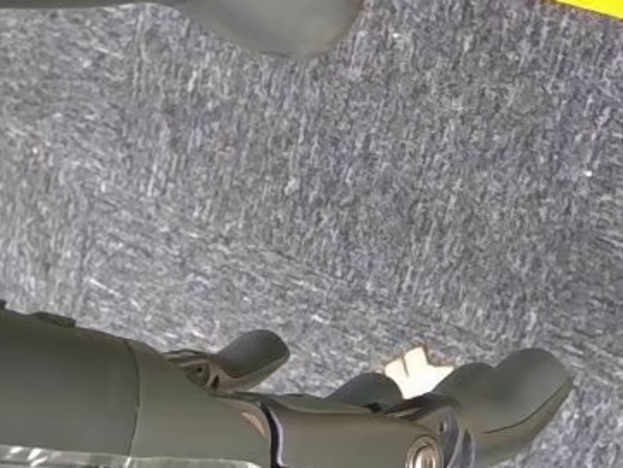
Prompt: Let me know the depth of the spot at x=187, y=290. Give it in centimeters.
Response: 88.1 centimeters

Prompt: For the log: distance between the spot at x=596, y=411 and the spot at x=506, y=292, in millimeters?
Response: 138 millimeters

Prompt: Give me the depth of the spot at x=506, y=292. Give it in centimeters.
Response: 70.3 centimeters

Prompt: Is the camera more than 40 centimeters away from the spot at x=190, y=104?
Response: yep

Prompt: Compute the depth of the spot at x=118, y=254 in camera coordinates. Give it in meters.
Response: 0.918 meters

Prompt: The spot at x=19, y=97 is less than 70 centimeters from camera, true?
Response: nope

